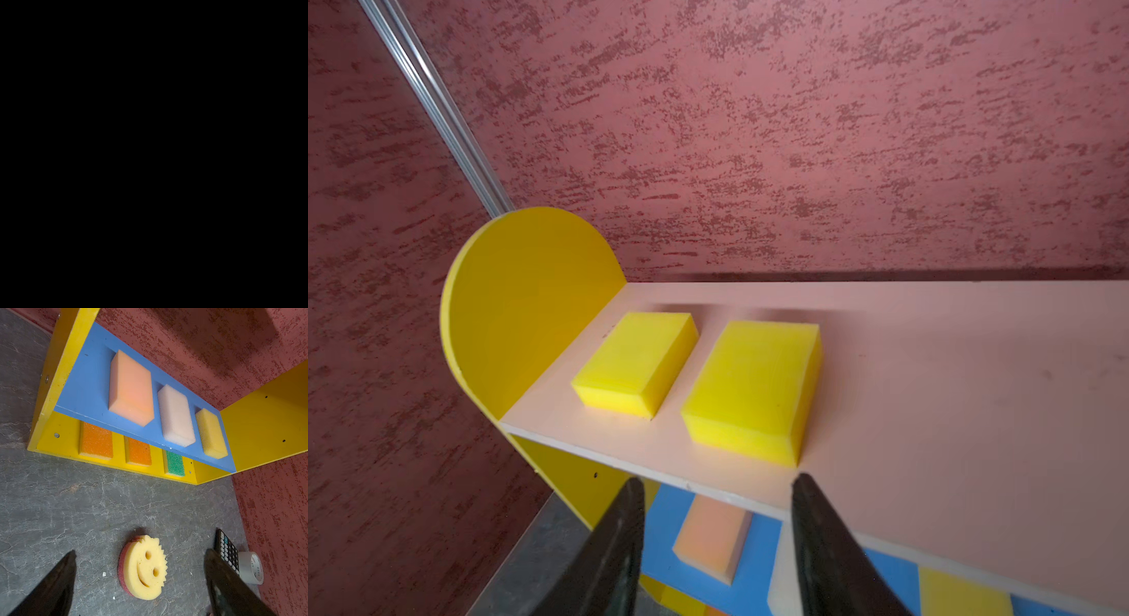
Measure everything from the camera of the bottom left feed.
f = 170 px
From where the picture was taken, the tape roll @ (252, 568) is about sixty centimetres away.
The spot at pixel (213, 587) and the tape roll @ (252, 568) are sixty-five centimetres apart.
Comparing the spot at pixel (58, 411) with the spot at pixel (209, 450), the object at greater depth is the spot at pixel (209, 450).
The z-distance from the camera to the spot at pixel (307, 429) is forty-three centimetres.
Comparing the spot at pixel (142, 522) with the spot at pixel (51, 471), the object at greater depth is the spot at pixel (142, 522).
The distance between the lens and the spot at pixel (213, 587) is nine centimetres.
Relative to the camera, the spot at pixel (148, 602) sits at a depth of thirty-six centimetres.
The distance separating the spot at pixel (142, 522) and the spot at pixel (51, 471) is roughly twenty-three centimetres.
